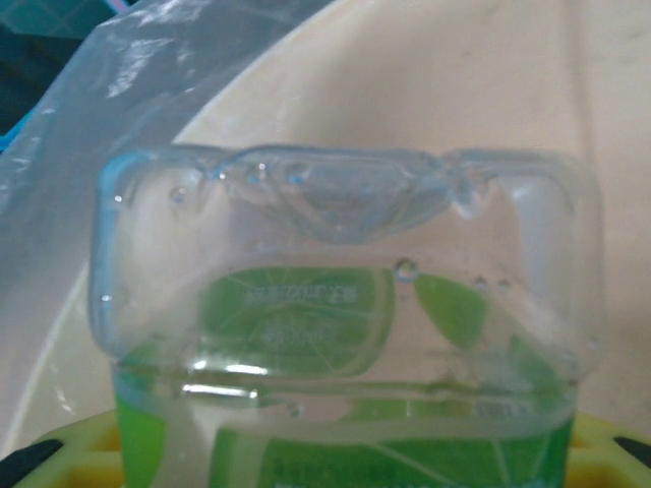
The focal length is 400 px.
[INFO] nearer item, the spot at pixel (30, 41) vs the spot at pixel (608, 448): The spot at pixel (608, 448)
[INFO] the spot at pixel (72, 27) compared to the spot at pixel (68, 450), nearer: The spot at pixel (68, 450)
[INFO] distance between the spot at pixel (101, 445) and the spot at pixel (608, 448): 7.9 cm
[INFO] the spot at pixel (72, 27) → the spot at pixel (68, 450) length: 52.8 cm
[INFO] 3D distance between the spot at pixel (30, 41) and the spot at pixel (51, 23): 2.9 cm
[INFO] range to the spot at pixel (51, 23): 42.4 cm
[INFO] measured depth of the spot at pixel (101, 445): 6.2 cm
